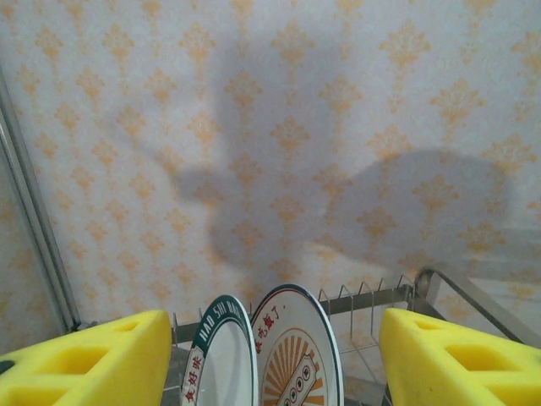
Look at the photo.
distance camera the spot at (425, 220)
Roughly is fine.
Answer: Roughly 0.48 meters
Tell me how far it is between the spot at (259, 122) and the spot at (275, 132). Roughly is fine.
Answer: Roughly 0.03 meters
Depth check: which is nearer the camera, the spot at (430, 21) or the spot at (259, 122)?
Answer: The spot at (430, 21)
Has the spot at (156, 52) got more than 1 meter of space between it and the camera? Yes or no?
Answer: No
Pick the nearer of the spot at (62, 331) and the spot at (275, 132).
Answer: The spot at (275, 132)
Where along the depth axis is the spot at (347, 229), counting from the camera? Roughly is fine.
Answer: Roughly 0.52 meters
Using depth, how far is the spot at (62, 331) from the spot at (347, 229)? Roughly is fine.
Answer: Roughly 0.80 meters
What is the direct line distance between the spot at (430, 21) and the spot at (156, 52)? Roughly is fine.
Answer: Roughly 0.38 meters
